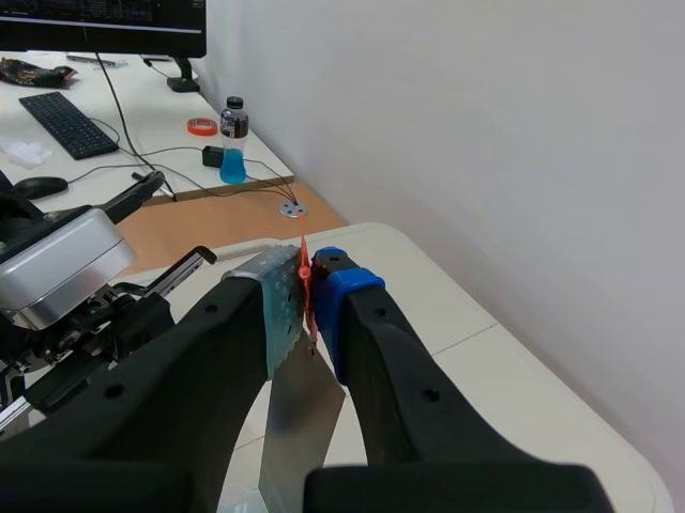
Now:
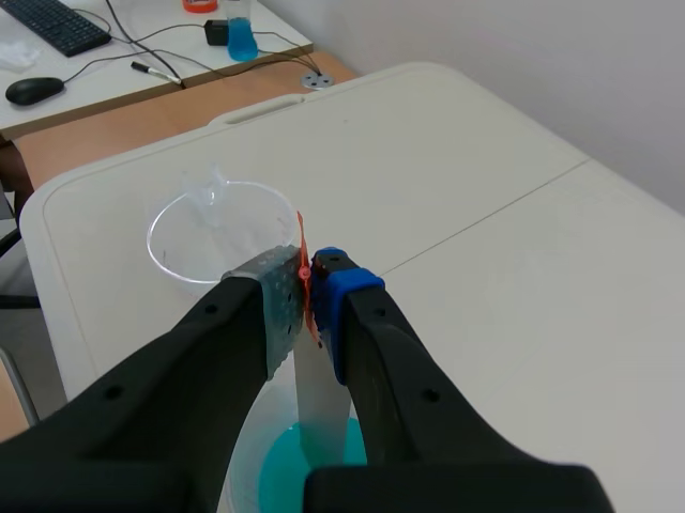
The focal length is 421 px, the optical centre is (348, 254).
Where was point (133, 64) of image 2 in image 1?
[133, 174]
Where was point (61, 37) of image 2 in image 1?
[73, 142]
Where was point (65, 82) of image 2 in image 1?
[69, 183]
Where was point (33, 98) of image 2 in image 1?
[37, 194]
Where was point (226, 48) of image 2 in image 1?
[218, 170]
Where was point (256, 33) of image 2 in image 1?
[246, 161]
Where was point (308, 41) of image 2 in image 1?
[290, 172]
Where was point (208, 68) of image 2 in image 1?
[199, 187]
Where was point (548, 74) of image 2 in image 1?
[477, 243]
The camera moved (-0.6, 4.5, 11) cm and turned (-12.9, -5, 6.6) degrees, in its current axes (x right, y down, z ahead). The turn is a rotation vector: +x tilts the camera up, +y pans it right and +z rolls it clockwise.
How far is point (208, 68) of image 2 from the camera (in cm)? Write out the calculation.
In image 1: (199, 187)
Lens distortion: small
Without the rotation = (199, 187) rotated by (12.9, 5, -6.6) degrees = (219, 105)
Shift in y = 105 - 68 = 37 px
Pixels from centre = 105 - 254 = -149 px
Depth = (focal length * move down - pixels from centre * move ahead) / shift = (421 * 4.5 - (-149) * 11) / 37 = (1894.5 - (-1639)) / 37 = 3533.5 / 37 = 95.5 cm
